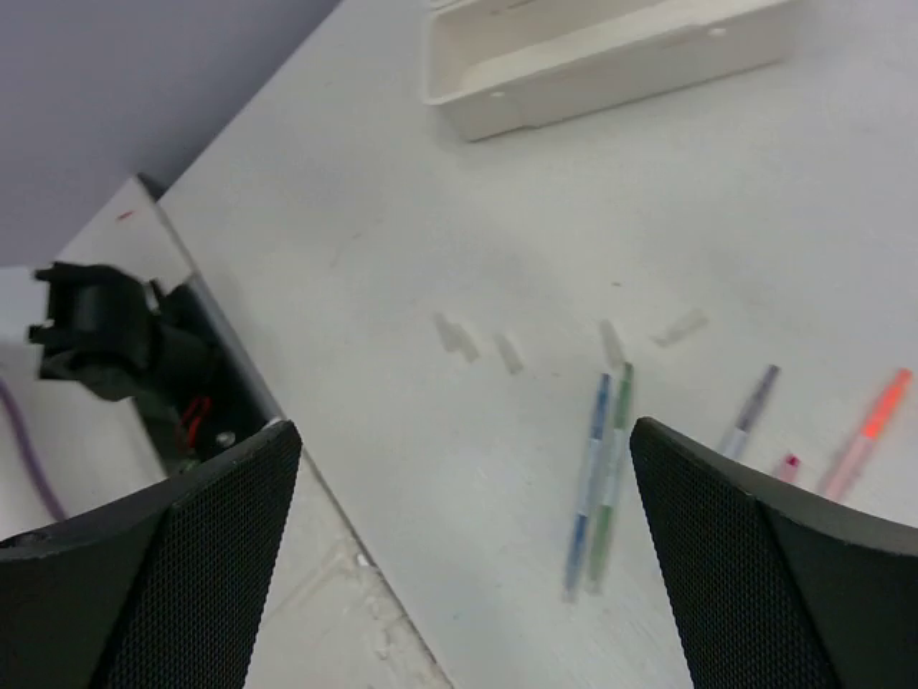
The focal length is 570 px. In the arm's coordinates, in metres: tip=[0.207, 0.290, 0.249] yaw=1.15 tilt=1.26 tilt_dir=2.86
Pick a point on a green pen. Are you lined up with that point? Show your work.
Green pen: at (610, 487)
Spot straight below the gripper: (619, 502)
Offset right in the image ≈ -0.005 m
Offset up in the image ≈ 0.010 m
Image right, in the arm's axes = (cos(yaw), sin(yaw)) = (cos(1.15), sin(1.15)) = (0.408, 0.913)
Image up, in the arm's axes = (-sin(yaw), cos(yaw)) = (-0.913, 0.408)
Move = offset right · image right + offset up · image up = -0.005 · (0.408, 0.913) + 0.010 · (-0.913, 0.408) = (-0.011, 0.000) m
Target = tip + move = (0.207, 0.290) + (-0.011, 0.000) = (0.196, 0.290) m
Distance to move = √((-0.011)² + 0.000²) = 0.011 m
Lined up (within 0.02 m)? 0.011 < 0.02, so yes
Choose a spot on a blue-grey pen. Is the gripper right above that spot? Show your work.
Blue-grey pen: at (594, 451)
Spot straight below the gripper: (619, 502)
Offset right in the image ≈ -0.013 m
Offset up in the image ≈ 0.032 m
Image right, in the arm's axes = (cos(yaw), sin(yaw)) = (cos(1.15), sin(1.15)) = (0.408, 0.913)
Image up, in the arm's axes = (-sin(yaw), cos(yaw)) = (-0.913, 0.408)
Move = offset right · image right + offset up · image up = -0.013 · (0.408, 0.913) + 0.032 · (-0.913, 0.408) = (-0.035, 0.001) m
Target = tip + move = (0.207, 0.290) + (-0.035, 0.001) = (0.172, 0.291) m
Distance to move = √((-0.035)² + 0.001²) = 0.035 m
Lined up (within 0.02 m)? 0.035 ≥ 0.02, so no
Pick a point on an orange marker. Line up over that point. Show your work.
Orange marker: at (855, 458)
Spot straight below the gripper: (619, 502)
Offset right in the image ≈ 0.129 m
Offset up in the image ≈ 0.017 m
Image right, in the arm's axes = (cos(yaw), sin(yaw)) = (cos(1.15), sin(1.15)) = (0.408, 0.913)
Image up, in the arm's axes = (-sin(yaw), cos(yaw)) = (-0.913, 0.408)
Move = offset right · image right + offset up · image up = 0.129 · (0.408, 0.913) + 0.017 · (-0.913, 0.408) = (0.037, 0.125) m
Target = tip + move = (0.207, 0.290) + (0.037, 0.125) = (0.244, 0.415) m
Distance to move = √(0.037² + 0.125²) = 0.130 m
Lined up before moving (within 0.02 m)? 0.130 ≥ 0.02, so no
